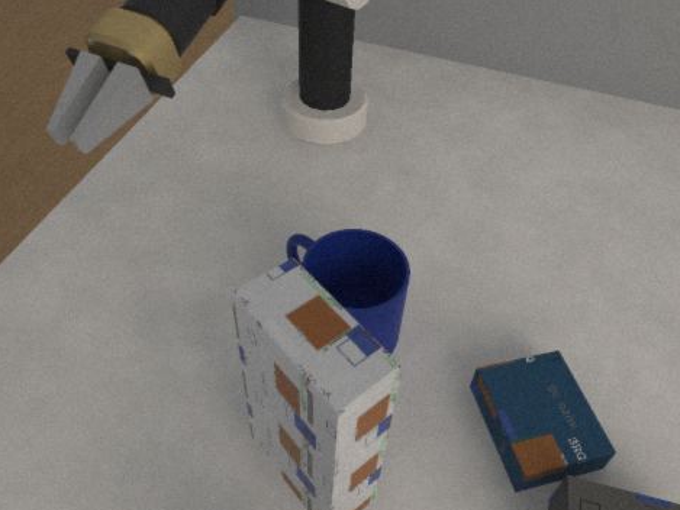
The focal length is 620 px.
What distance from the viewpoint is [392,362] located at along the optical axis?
316 millimetres

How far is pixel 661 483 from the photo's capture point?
1.514 ft

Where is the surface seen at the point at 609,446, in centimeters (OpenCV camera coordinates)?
(19.6, 14.0, 44.7)

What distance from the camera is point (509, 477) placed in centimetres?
45.9

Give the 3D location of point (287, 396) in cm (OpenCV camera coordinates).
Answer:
(-2.9, 7.9, 34.9)

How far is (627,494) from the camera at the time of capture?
408 mm

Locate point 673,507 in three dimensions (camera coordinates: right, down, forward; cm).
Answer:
(21.9, 16.6, 40.3)

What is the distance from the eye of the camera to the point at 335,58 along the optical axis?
653mm

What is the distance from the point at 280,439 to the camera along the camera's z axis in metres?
0.409

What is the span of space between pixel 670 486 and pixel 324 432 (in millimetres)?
300

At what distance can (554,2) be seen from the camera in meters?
0.749

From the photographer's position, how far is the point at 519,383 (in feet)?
1.573

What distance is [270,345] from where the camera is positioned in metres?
0.331
